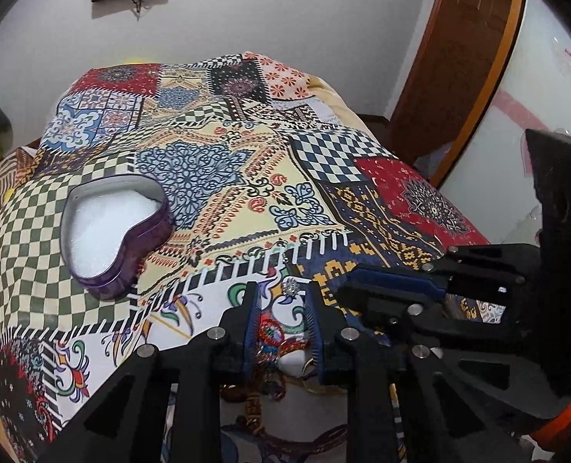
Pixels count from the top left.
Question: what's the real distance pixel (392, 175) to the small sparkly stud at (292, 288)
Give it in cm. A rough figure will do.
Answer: It's about 24 centimetres.

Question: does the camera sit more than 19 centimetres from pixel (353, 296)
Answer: No.

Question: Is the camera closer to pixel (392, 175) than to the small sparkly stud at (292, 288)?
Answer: No.

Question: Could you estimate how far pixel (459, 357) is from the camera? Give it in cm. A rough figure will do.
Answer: I'd say 6 centimetres.

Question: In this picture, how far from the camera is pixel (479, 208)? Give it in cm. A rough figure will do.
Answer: Maybe 84 centimetres.

